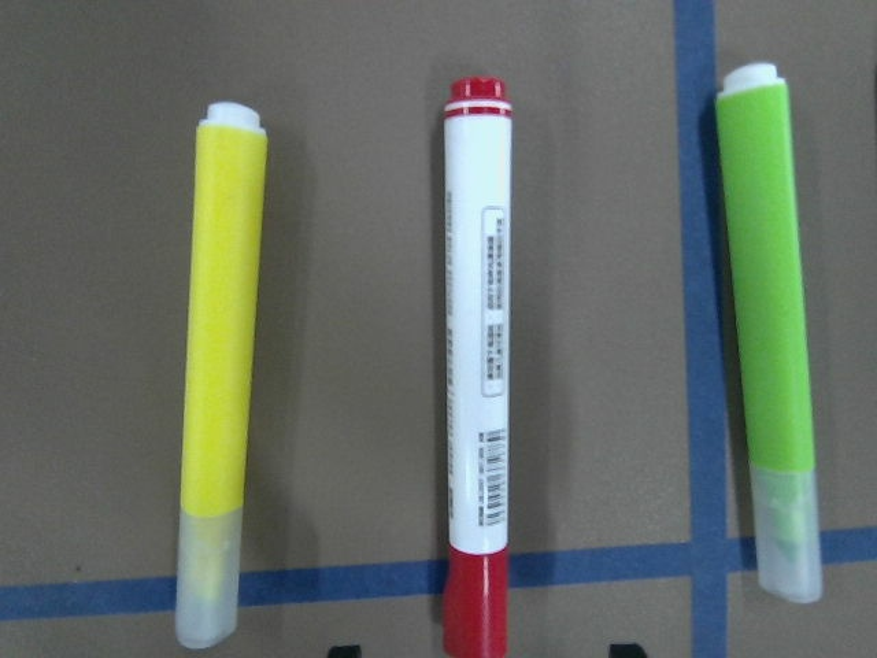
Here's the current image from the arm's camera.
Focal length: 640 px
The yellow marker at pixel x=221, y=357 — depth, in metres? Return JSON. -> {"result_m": 0.149}
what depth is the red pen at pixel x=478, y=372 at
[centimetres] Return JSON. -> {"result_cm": 14.9}
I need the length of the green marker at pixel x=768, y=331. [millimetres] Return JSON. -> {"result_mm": 132}
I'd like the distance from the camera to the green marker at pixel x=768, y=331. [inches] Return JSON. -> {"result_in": 6.0}
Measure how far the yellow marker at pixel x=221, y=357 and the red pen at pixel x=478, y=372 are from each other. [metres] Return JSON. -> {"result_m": 0.060}
